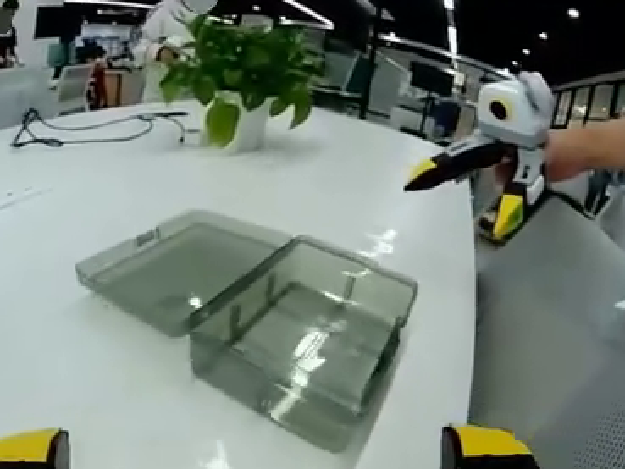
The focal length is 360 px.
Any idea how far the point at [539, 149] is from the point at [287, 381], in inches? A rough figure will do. roughly 14 in
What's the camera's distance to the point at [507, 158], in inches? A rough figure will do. Around 14 in.
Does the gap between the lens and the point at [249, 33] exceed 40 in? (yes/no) no
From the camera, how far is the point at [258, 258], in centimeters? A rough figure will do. About 31 cm from the camera.
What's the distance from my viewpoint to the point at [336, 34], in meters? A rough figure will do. 2.03 m.
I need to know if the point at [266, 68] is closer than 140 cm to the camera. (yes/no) yes
